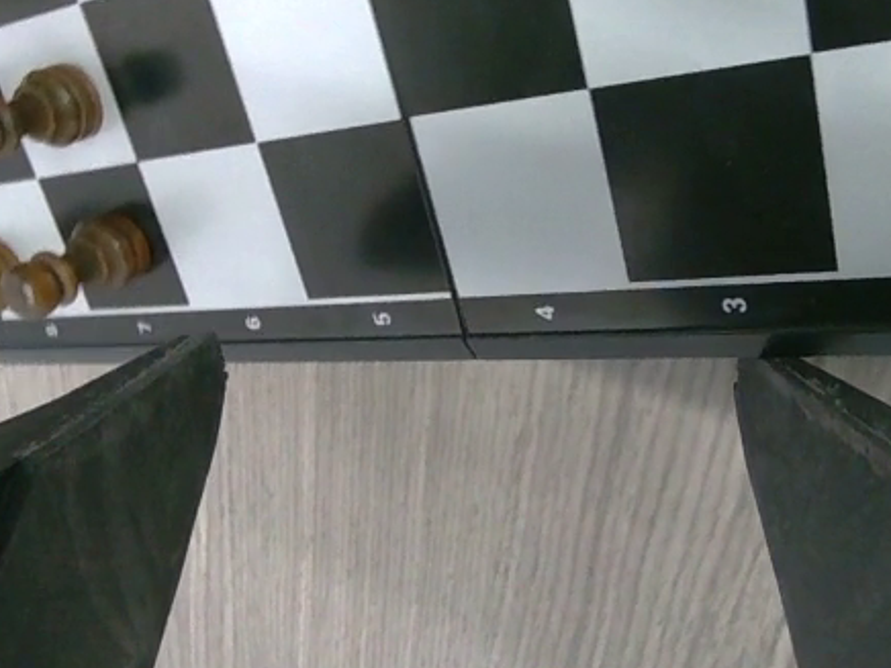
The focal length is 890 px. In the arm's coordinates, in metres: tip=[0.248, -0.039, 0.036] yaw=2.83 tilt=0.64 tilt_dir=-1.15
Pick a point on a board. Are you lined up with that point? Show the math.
Board: at (616, 52)
Spot straight below the gripper: (520, 308)
Offset right in the image ≈ 0.017 m
Offset up in the image ≈ 0.049 m
Image right, in the arm's axes = (cos(yaw), sin(yaw)) = (cos(2.83), sin(2.83)) = (-0.952, 0.307)
Image up, in the arm's axes = (-sin(yaw), cos(yaw)) = (-0.307, -0.952)
Move = offset right × image right + offset up × image up = 0.017 × (-0.952, 0.307) + 0.049 × (-0.307, -0.952) = (-0.031, -0.041) m
Goal = tip + move = (0.248, -0.039) + (-0.031, -0.041) = (0.217, -0.080) m
Length of the move = √((-0.031)² + (-0.041)²) = 0.051 m
Lined up (within 0.02 m)? 0.051 ≥ 0.02, so no
